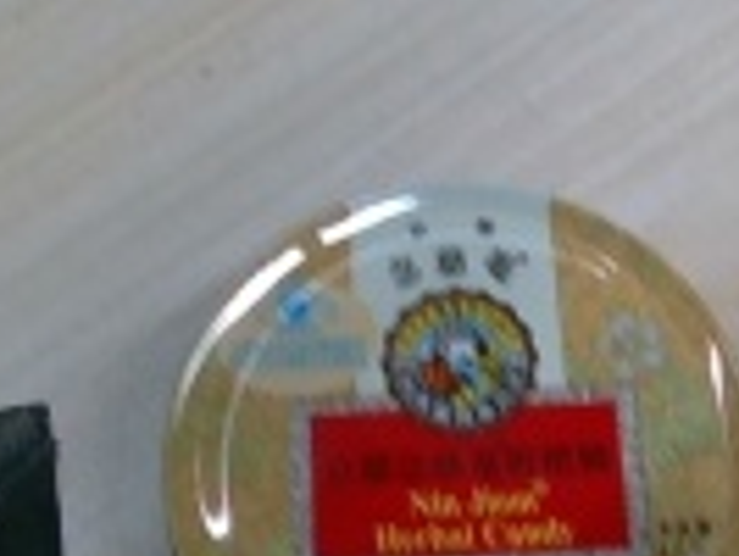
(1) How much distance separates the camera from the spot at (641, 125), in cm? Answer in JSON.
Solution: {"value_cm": 18.2}
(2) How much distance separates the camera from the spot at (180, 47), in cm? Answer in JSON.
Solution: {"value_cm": 18.8}
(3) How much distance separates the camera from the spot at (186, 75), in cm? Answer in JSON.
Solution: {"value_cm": 18.6}
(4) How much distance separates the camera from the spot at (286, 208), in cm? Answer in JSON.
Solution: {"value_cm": 17.8}
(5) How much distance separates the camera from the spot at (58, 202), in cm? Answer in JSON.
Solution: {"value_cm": 17.9}
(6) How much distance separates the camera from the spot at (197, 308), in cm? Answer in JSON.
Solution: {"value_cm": 17.2}
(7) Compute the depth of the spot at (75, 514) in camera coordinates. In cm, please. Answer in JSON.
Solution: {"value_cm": 16.1}
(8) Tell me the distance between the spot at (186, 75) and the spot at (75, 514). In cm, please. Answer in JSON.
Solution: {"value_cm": 6.8}
